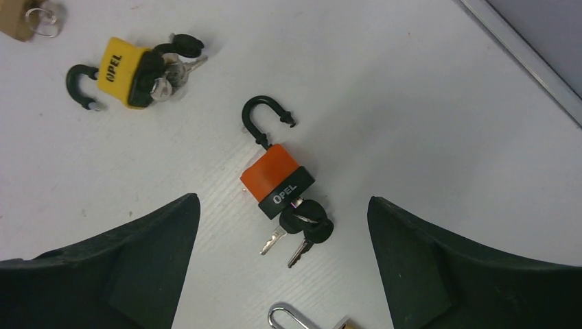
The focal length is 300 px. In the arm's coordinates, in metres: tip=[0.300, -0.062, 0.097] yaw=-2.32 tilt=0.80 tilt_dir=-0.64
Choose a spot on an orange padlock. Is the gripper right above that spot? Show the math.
Orange padlock: pixel (278, 181)
Where the gripper would land: (295, 181)
Gap right in the picture ≈ -0.013 m
Gap up in the picture ≈ 0.000 m
Picture right, in the arm's axes = (cos(yaw), sin(yaw)) = (cos(-2.32), sin(-2.32)) = (-0.681, -0.732)
Picture up, in the arm's axes = (-sin(yaw), cos(yaw)) = (0.732, -0.681)
Move = gap right * picture right + gap up * picture up = -0.013 * (-0.681, -0.732) + 0.000 * (0.732, -0.681) = (0.009, 0.010) m
New position = tip + move = (0.300, -0.062) + (0.009, 0.010) = (0.309, -0.052) m
Distance to move = sqrt(0.009^2 + 0.010^2) = 0.013 m
Lined up (within 0.02 m)? 0.013 < 0.02, so yes
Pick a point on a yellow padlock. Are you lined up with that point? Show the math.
Yellow padlock: pixel (120, 68)
Where the gripper would land: (295, 181)
Gap right in the picture ≈ -0.133 m
Gap up in the picture ≈ 0.085 m
Picture right, in the arm's axes = (cos(yaw), sin(yaw)) = (cos(-2.32), sin(-2.32)) = (-0.681, -0.732)
Picture up, in the arm's axes = (-sin(yaw), cos(yaw)) = (0.732, -0.681)
Move = gap right * picture right + gap up * picture up = -0.133 * (-0.681, -0.732) + 0.085 * (0.732, -0.681) = (0.153, 0.039) m
New position = tip + move = (0.300, -0.062) + (0.153, 0.039) = (0.453, -0.023) m
Distance to move = sqrt(0.153^2 + 0.039^2) = 0.158 m
Lined up (within 0.02 m)? 0.158 >= 0.02, so no
